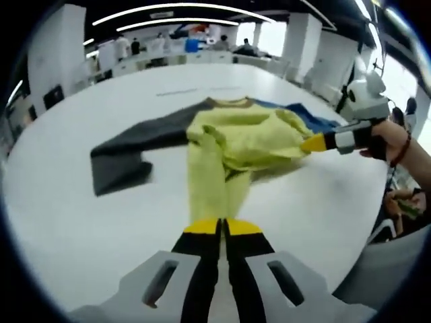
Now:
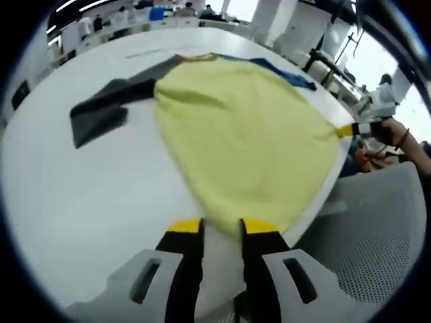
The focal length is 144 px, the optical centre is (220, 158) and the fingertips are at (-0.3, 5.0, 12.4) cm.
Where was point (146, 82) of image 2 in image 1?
[176, 128]
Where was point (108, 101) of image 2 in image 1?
[133, 147]
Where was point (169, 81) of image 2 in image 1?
[200, 128]
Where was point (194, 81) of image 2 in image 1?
[227, 129]
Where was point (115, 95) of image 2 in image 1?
[140, 141]
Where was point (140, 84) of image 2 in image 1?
[169, 130]
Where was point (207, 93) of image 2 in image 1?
[239, 144]
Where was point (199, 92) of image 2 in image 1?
[231, 143]
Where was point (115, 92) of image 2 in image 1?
[140, 138]
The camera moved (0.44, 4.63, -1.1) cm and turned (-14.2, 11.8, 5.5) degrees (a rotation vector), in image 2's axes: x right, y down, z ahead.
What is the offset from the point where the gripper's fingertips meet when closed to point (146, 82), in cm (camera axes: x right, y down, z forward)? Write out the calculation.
In image 1: (176, 128)
Lens distortion: too large to triangulate
Depth ≈ 20.3 cm
Right of the camera ≈ -13.1 cm
Down from the camera ≈ -13.4 cm
From the fingertips = (right, down, depth) − fingertips = (-13.1, -13.4, 20.3) − (-0.3, 5.0, 12.4) = (-12.8, -18.4, 7.9) cm
If I closed now, would that point be between the fingertips? no
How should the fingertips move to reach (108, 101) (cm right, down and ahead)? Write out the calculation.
In image 1: (133, 147)
Lens distortion: too large to triangulate
Depth ≈ 17.0 cm
Right of the camera ≈ -18.6 cm
Down from the camera ≈ -9.4 cm
From the fingertips = (right, down, depth) − fingertips = (-18.6, -9.4, 17.0) − (-0.3, 5.0, 12.4) = (-18.3, -14.4, 4.6) cm
If I closed now, would that point be between the fingertips? no
